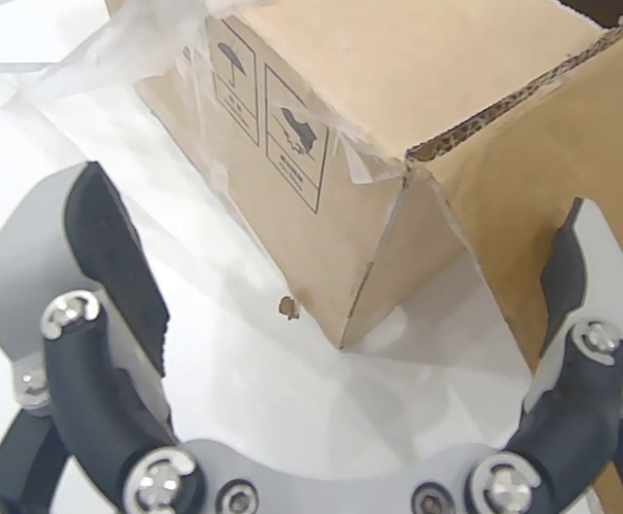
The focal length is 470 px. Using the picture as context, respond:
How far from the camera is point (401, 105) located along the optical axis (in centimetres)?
12.7

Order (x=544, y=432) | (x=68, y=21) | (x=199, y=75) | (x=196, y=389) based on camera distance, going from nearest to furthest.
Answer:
1. (x=544, y=432)
2. (x=199, y=75)
3. (x=196, y=389)
4. (x=68, y=21)

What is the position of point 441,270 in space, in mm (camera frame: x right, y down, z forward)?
(74, 7, 267)

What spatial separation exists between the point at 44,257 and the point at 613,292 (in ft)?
0.368

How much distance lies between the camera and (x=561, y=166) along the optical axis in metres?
0.129

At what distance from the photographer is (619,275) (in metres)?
0.100

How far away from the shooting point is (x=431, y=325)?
26.3 centimetres

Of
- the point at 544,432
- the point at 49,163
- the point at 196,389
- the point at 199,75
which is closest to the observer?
the point at 544,432

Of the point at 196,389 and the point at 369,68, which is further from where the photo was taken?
the point at 196,389

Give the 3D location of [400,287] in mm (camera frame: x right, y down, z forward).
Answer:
(44, 15, 233)

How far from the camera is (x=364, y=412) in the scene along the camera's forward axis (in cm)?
24.2

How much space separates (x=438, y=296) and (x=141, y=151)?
210 mm

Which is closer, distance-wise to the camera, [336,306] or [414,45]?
[414,45]

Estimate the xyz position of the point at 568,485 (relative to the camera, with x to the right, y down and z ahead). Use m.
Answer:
(0.035, 0.031, 0.067)

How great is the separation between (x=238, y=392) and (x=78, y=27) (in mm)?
314

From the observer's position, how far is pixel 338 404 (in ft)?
0.797

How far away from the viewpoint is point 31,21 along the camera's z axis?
13.89 inches

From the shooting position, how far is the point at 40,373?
8.5cm

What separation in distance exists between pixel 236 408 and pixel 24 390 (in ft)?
0.533

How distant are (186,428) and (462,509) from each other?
0.196 meters

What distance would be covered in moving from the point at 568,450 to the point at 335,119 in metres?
0.093

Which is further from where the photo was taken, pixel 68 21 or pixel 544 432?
pixel 68 21

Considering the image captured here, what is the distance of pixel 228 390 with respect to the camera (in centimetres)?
24.3
